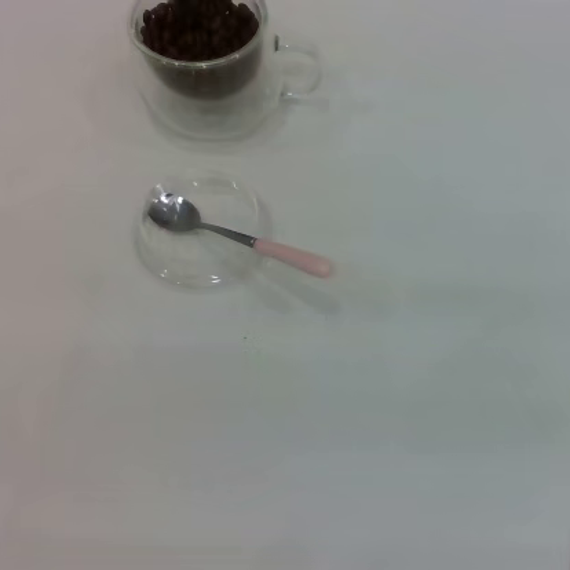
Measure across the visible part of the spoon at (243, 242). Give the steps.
Physical size: about 12.8 cm
Endpoints: (150, 203), (325, 277)
Apparent size = sqrt((325 - 150)^2 + (277 - 203)^2) = 190 px
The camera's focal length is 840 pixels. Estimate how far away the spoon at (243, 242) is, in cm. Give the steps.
Distance = focal length * physical size / apparent size = 840 * 12.8 / 190 = 56.6 cm
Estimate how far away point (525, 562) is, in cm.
46.1
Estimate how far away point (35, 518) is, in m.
0.46
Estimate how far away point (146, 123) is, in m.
0.59
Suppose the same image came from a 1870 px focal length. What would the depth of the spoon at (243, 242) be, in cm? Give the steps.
Distance = focal length * physical size / apparent size = 1870 * 12.8 / 190 = 126.0 cm
